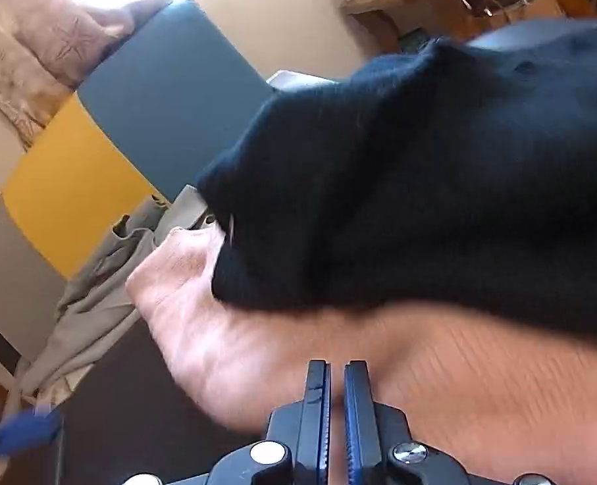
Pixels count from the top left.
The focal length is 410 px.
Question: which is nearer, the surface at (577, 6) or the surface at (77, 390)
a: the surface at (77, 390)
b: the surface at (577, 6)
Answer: a: the surface at (77, 390)

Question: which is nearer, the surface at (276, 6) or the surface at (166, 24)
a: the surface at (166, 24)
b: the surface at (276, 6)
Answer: a: the surface at (166, 24)

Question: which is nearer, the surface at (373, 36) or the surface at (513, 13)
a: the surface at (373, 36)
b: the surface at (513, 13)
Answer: b: the surface at (513, 13)

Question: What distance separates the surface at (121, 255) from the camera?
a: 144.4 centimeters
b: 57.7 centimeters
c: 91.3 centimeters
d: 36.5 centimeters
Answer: c: 91.3 centimeters

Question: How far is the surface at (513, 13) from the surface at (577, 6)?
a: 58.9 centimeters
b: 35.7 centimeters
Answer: b: 35.7 centimeters

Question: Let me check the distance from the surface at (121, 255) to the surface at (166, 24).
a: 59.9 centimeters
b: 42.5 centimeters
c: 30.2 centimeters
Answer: a: 59.9 centimeters

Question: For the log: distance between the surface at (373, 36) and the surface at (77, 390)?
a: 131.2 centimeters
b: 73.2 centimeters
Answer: a: 131.2 centimeters

